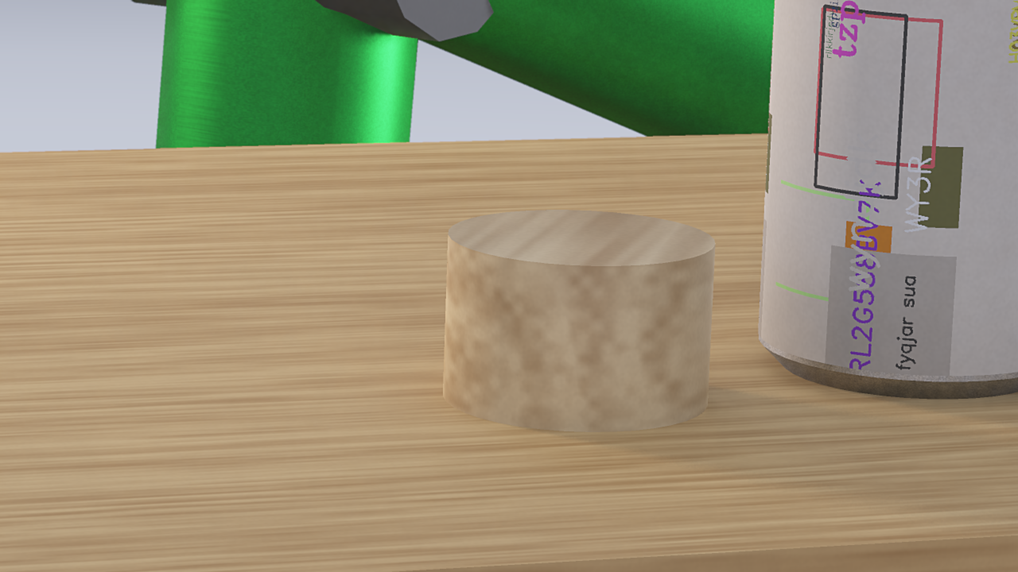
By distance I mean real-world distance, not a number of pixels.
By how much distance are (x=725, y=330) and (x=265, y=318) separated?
0.08 meters

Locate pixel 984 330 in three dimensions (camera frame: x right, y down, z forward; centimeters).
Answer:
(7.8, 0.7, 65.3)

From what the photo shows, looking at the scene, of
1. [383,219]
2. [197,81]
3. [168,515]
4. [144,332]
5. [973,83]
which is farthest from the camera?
[197,81]

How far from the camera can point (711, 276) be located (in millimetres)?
641

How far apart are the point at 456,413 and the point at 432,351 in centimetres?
4.2

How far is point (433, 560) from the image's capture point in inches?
21.95

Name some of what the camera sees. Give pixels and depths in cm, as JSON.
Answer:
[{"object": "cylinder", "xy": [578, 320], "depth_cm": 62.5}]

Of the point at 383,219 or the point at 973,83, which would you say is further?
the point at 383,219

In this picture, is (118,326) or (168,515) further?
(118,326)

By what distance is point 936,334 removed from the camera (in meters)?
0.65

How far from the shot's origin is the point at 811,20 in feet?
2.14

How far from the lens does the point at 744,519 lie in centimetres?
58.4

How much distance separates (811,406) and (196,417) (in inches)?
3.98

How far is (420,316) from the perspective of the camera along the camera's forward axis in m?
0.70

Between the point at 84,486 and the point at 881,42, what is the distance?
15.1 cm

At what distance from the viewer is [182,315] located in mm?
698

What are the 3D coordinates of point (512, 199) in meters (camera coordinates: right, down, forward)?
(0.001, -0.018, 0.808)

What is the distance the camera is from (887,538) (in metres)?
0.58
